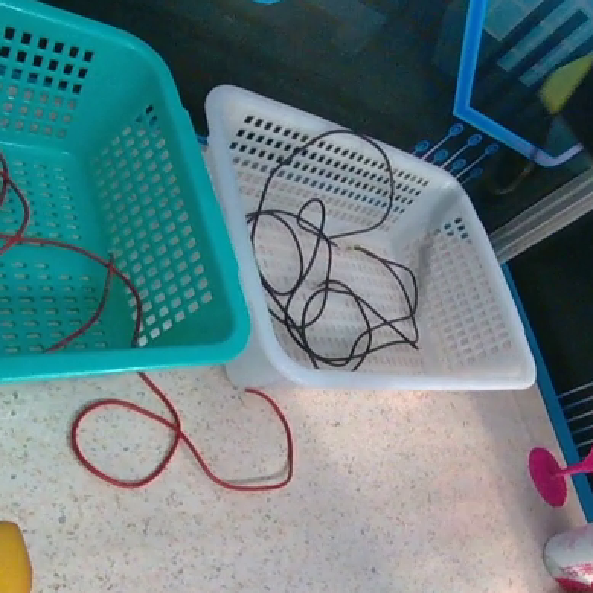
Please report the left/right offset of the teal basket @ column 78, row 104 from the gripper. For the fingers to line up with the teal basket @ column 78, row 104, the hand should shift 184 millimeters left.
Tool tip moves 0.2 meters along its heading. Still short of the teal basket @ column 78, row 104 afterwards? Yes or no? yes
